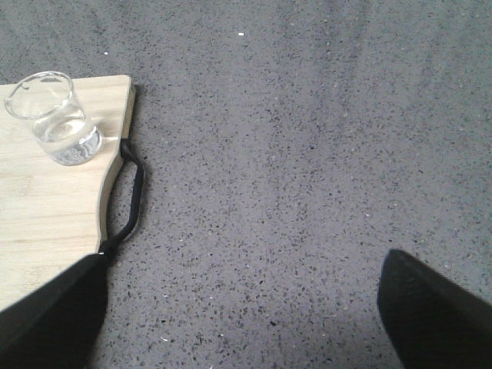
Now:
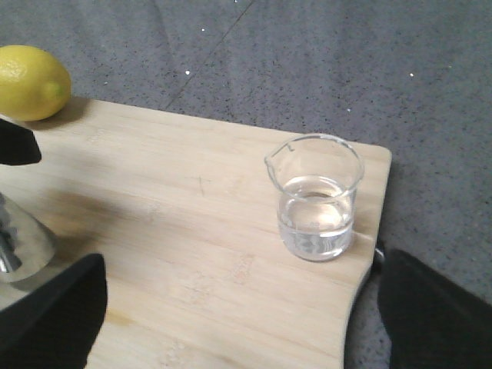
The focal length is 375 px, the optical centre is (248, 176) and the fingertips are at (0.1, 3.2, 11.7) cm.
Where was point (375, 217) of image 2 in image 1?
[118, 124]
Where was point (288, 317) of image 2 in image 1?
[60, 202]
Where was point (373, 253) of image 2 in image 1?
[119, 147]
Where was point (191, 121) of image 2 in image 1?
out of view
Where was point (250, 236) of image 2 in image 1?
[27, 163]
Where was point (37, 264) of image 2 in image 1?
out of view
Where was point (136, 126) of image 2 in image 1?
out of view
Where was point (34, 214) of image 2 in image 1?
out of view
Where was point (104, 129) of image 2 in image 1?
out of view
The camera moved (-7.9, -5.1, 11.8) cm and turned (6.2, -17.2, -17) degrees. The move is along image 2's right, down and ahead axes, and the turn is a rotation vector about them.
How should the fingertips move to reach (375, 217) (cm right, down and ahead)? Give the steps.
In image 1: (118, 124)
Lens distortion: small
Corrected for the turn = (118, 124) rotated by (-6.2, 17.2, 17) degrees = (248, 149)
Disparity in x = 248 - 375 = -127 px
Pixels from centre = 248 - 248 = 0 px
Depth = (focal length × move right - pixels from centre × move ahead) / disparity = (375 × (-7.9) - 0 × 11.8) / (-127) = (-2962.5 - 0) / (-127) = -2962.5 / (-127) = 23.3 cm
Right of the camera = (x - centre x) × depth / focal length = (375 - 248) × 23.3 / 375 = 7.9 cm
Down from the camera = (y - centre y) × depth / focal length = (217 - 176) × 23.3 / 375 = 2.5 cm
From the fingertips = (right, down, depth) - fingertips = (7.9, 2.5, 23.3) - (0.1, 3.2, 11.7) = (7.8, -0.7, 11.6) cm
Between the fingers? no
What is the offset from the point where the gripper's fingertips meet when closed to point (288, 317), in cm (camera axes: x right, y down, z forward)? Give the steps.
In image 1: (60, 202)
Lens distortion: small
Corrected for the turn = (60, 202) rotated by (-6.2, 17.2, 17) degrees = (179, 203)
Disparity in y = 203 - 317 = -114 px
Pixels from centre = 203 - 176 = 27 px
Depth = (focal length × move down - pixels from centre × move ahead) / disparity = (375 × (-5.1) - 27 × 11.8) / (-114) = (-1912.5 - 318.6) / (-114) = -2231.1 / (-114) = 19.6 cm
Right of the camera = (x - centre x) × depth / focal length = (288 - 248) × 19.6 / 375 = 2.1 cm
Down from the camera = (y - centre y) × depth / focal length = (317 - 176) × 19.6 / 375 = 7.4 cm
From the fingertips = (right, down, depth) - fingertips = (2.1, 7.4, 19.6) - (0.1, 3.2, 11.7) = (2.0, 4.2, 7.9) cm
Between the fingers? no
